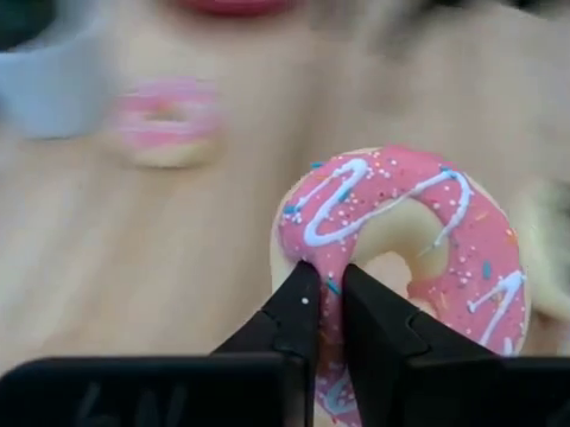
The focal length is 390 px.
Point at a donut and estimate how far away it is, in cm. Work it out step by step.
Position in the image: (168, 112)
Endpoints: (120, 122), (220, 122)
Size in pixels = 220 − 120 = 100 px
True size ≈ 7.2 cm
Depth = focal length × true size ÷ size in pixels = 390 × 7.2 ÷ 100 = 28.1 cm
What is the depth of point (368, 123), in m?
0.333
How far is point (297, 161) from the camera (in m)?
0.307
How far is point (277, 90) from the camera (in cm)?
34.9
